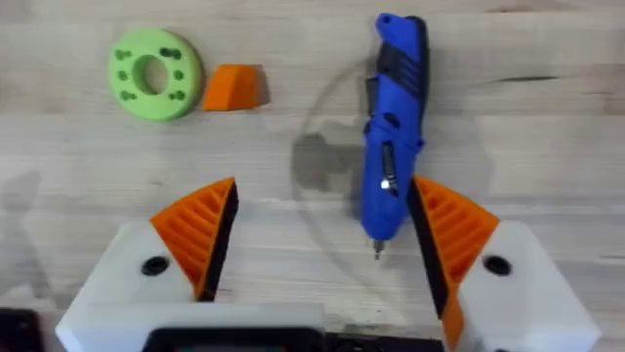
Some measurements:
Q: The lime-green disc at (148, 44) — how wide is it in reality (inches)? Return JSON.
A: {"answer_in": 3.6}
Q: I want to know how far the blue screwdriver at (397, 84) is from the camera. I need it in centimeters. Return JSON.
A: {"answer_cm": 30.8}
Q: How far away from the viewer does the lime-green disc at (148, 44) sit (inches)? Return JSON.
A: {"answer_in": 13.4}
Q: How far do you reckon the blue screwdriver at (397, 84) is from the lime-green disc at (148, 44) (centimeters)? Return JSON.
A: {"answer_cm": 23.6}
